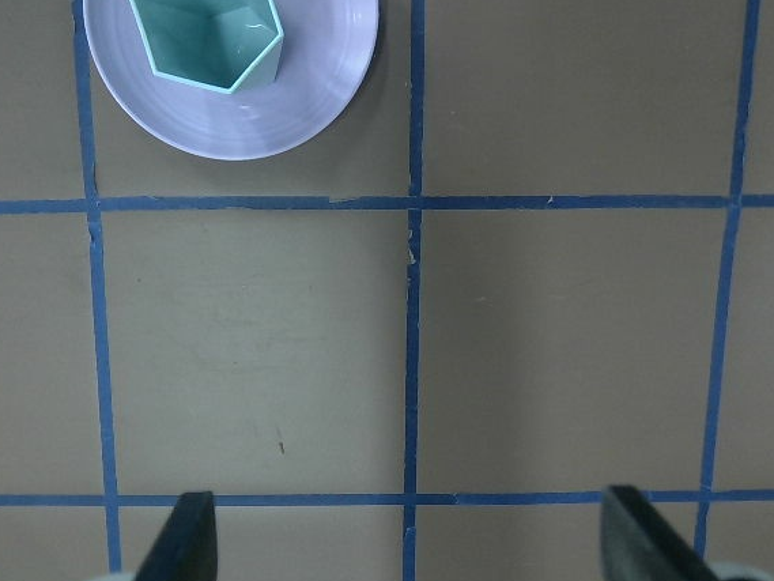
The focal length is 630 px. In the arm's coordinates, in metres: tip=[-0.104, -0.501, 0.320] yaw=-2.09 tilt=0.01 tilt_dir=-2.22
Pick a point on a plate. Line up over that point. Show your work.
Plate: at (325, 64)
Where the gripper would land: (367, 302)
Gap right in the image ≈ -0.027 m
Gap up in the image ≈ 0.177 m
Image right, in the arm's axes = (cos(yaw), sin(yaw)) = (cos(-2.09), sin(-2.09)) = (-0.496, -0.868)
Image up, in the arm's axes = (-sin(yaw), cos(yaw)) = (0.868, -0.496)
Move = gap right × image right + gap up × image up = -0.027 × (-0.496, -0.868) + 0.177 × (0.868, -0.496) = (0.167, -0.064) m
Goal = tip + move = (-0.104, -0.501) + (0.167, -0.064) = (0.063, -0.565) m
Distance to move = √(0.167² + (-0.064)²) = 0.179 m
Lined up already (within 0.02 m)? 0.179 ≥ 0.02, so no
